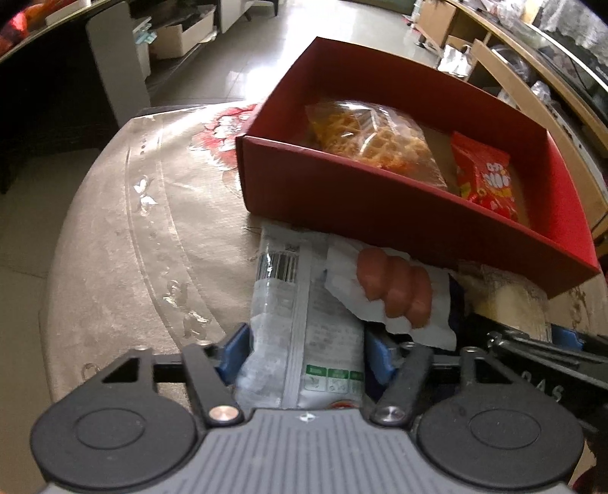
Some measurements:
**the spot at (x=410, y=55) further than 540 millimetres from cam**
Yes

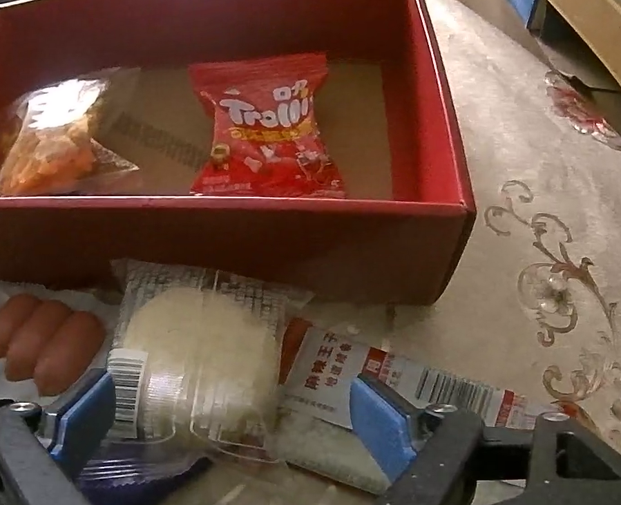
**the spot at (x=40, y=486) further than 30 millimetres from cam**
Yes

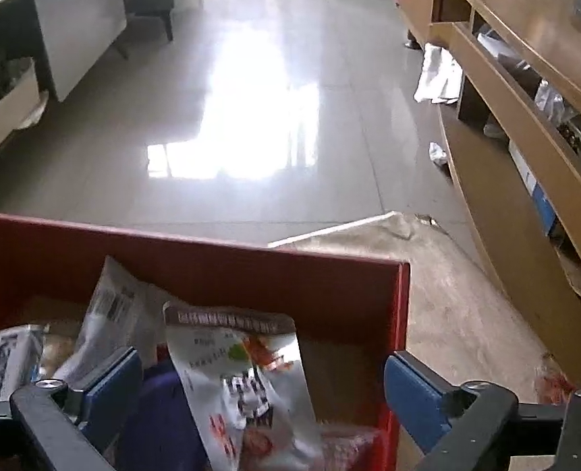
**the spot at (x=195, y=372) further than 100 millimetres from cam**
Yes

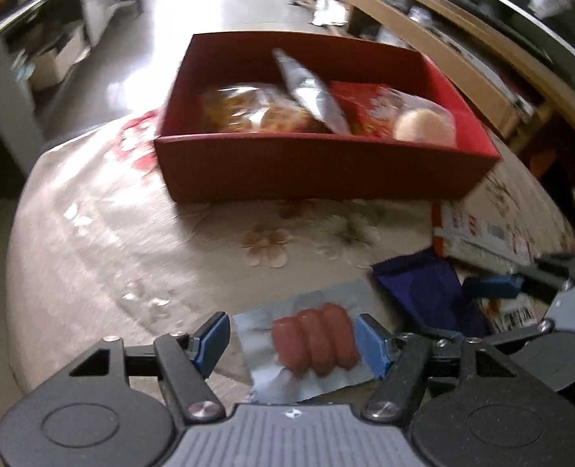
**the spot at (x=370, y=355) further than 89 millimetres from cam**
Yes

